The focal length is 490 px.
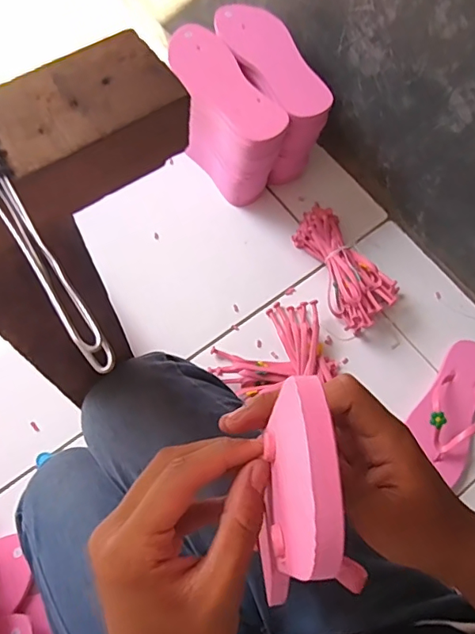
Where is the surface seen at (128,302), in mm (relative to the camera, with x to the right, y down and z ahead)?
(-173, -23, 784)

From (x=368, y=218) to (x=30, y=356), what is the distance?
26.27 inches

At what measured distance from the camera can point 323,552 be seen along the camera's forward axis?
0.165 meters

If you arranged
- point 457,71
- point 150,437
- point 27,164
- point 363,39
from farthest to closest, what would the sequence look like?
point 363,39 > point 457,71 > point 150,437 > point 27,164

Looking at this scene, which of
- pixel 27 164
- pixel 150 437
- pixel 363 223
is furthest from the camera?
pixel 363 223

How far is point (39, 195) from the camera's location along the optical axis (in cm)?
22.6

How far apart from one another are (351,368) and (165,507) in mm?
587

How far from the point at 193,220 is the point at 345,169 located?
0.289 m

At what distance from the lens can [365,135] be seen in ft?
2.657

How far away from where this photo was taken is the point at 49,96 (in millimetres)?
229

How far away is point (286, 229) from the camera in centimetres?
85.4

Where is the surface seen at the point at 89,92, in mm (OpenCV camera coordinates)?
(-69, -105, 232)

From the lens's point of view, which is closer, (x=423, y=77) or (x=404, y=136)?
(x=423, y=77)

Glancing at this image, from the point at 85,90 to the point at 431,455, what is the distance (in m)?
0.646

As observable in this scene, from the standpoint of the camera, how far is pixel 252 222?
86.3 cm

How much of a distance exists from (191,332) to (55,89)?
566mm

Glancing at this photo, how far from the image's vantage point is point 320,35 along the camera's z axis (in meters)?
0.771

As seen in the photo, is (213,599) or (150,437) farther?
(150,437)

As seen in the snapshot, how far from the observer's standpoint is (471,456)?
705 millimetres

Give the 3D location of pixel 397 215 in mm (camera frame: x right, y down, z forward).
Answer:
(275, -174, 847)

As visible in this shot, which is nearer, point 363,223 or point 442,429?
point 442,429

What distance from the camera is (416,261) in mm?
842

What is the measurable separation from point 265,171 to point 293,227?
107 millimetres
